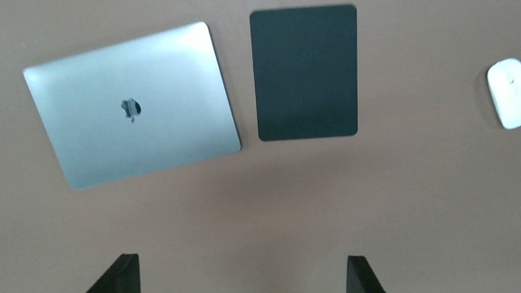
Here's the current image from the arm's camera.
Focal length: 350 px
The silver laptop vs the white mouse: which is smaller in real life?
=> the white mouse
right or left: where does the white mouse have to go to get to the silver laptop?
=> left
